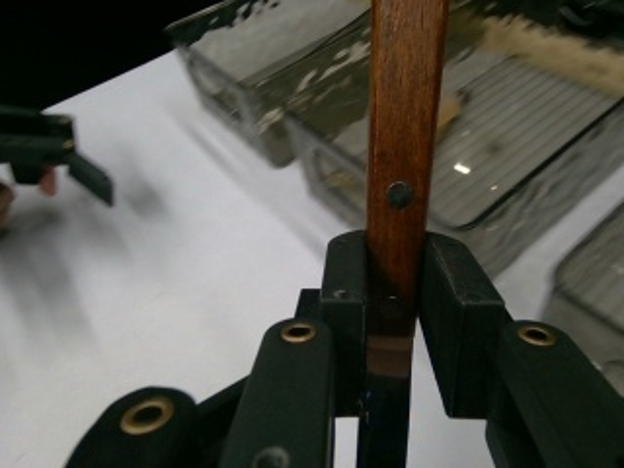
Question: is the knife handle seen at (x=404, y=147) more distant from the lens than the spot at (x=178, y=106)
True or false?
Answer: false

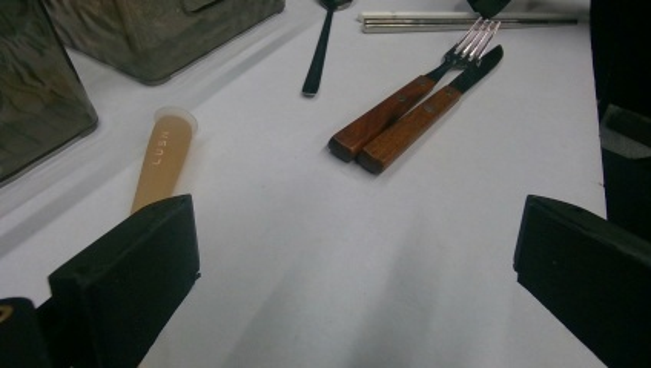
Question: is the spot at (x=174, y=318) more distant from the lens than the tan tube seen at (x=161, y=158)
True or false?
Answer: false

